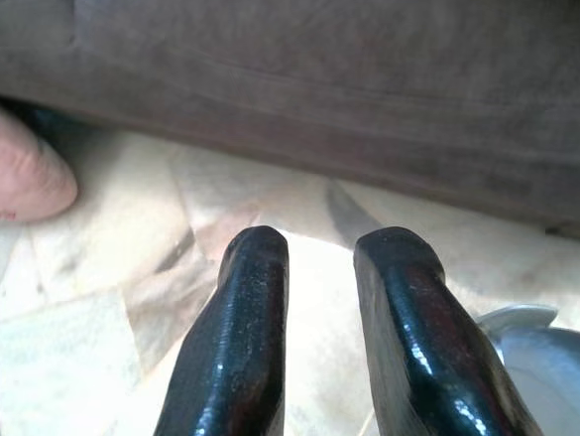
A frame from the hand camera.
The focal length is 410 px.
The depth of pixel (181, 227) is 0.76 meters.
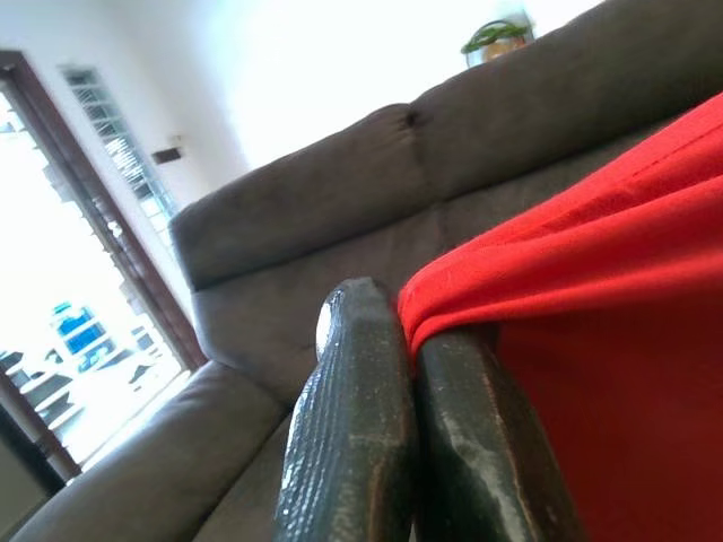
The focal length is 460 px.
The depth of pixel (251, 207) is 0.97 meters.
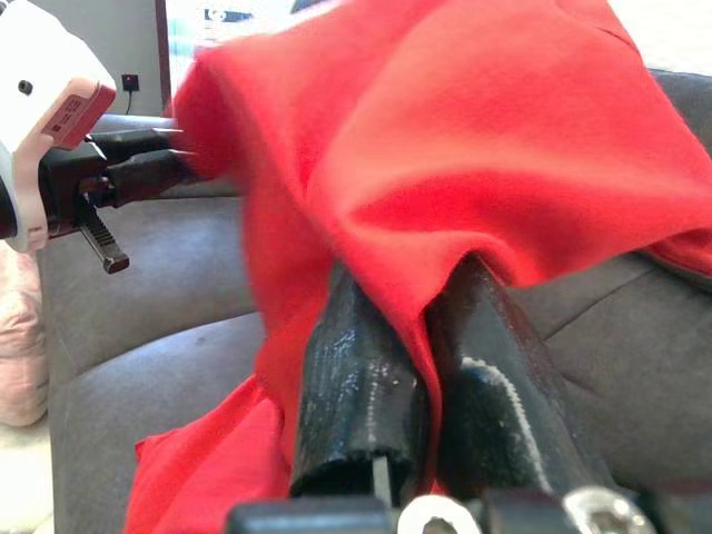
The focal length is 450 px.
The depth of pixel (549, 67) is 0.08 meters.
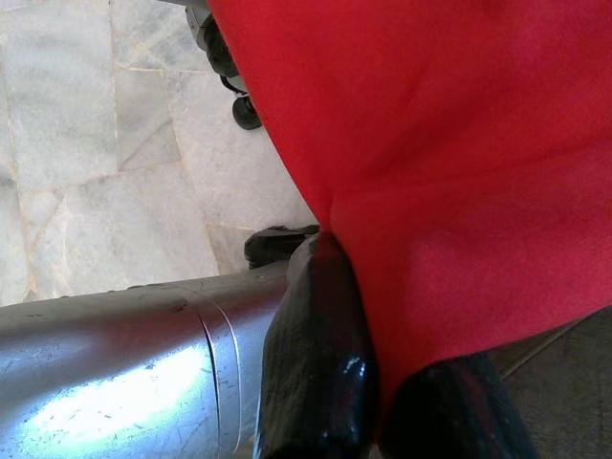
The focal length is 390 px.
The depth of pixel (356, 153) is 0.09 meters.
